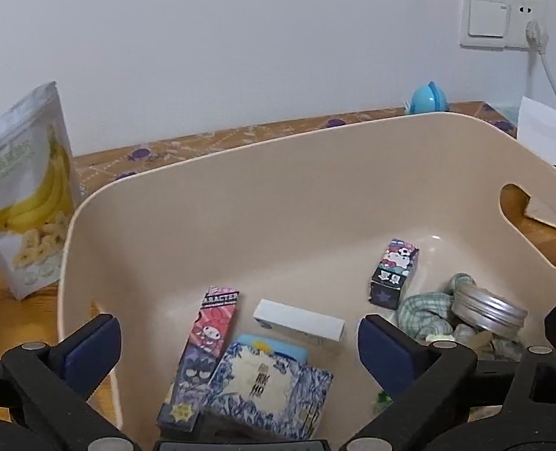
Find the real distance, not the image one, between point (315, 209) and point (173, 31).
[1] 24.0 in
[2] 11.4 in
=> 2
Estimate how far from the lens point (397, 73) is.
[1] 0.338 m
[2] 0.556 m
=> 2
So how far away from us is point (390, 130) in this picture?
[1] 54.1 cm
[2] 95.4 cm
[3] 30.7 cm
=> 3
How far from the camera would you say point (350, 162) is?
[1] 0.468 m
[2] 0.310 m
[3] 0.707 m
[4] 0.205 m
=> 2
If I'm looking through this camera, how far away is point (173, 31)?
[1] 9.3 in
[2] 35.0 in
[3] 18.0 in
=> 3
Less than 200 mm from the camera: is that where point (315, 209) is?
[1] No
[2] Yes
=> 1
